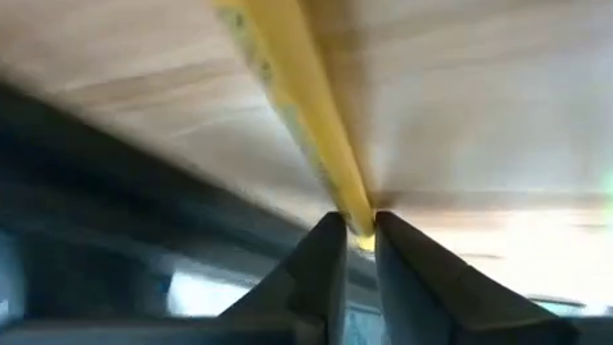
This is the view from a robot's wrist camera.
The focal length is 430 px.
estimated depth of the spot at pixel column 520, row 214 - 12.3 cm
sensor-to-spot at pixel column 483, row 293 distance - 6.4 cm
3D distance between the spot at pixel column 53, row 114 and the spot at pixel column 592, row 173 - 11.6 cm
